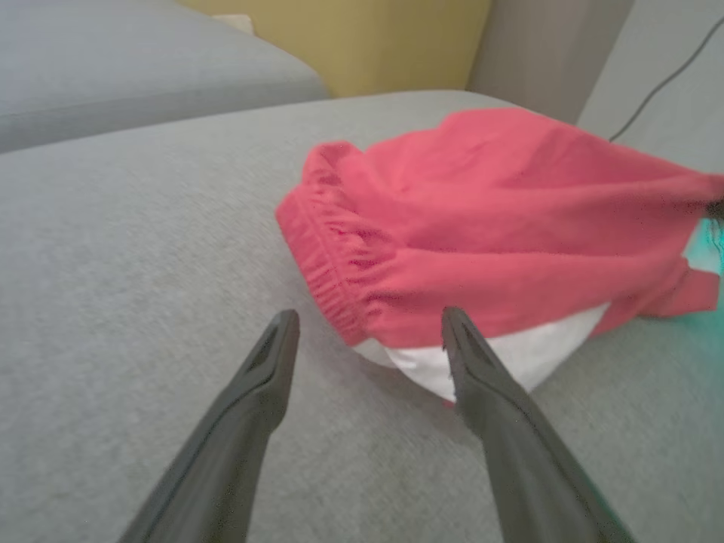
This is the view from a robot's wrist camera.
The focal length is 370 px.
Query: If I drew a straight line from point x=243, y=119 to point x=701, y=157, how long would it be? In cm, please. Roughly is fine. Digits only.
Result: 96
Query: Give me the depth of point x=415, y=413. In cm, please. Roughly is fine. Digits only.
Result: 15
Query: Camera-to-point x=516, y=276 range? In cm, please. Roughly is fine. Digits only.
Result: 14
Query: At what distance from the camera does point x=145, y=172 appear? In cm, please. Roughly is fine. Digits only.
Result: 25
